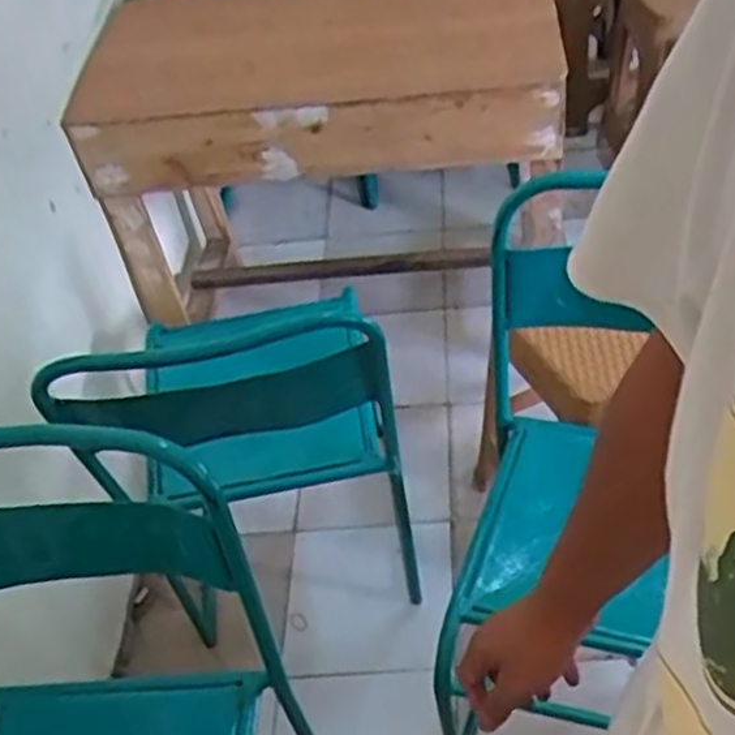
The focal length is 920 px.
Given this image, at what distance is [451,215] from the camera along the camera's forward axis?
211.1cm

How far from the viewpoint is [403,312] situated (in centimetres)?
197.3

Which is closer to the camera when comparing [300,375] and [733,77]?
[733,77]

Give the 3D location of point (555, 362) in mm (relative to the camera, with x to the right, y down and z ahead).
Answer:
(271, -6, 1310)

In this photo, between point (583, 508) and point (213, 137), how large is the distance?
105.0 centimetres

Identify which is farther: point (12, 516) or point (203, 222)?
point (203, 222)

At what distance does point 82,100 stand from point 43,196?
0.561 ft

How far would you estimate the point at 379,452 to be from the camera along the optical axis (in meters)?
1.25

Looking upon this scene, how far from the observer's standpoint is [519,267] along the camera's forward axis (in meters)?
1.15

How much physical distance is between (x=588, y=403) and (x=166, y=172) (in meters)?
0.76

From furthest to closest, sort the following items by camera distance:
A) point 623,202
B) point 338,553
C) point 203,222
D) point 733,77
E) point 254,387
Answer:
point 203,222 → point 338,553 → point 254,387 → point 623,202 → point 733,77

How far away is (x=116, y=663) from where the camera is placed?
1.53m

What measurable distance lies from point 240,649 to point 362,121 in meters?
0.89

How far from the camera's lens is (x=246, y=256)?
2.20m

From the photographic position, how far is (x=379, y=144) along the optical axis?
1.46 metres

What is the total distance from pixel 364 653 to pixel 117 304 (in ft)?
2.34

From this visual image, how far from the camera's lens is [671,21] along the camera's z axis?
6.696ft

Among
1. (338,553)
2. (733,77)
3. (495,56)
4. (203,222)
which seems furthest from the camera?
(203,222)

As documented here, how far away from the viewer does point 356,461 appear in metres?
1.27

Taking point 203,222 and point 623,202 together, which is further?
point 203,222

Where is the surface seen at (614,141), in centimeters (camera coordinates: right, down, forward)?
(61.9, -56.6, 230.0)

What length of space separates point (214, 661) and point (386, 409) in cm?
63.3

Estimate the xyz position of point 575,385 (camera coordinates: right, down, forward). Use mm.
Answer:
(293, 25, 1279)
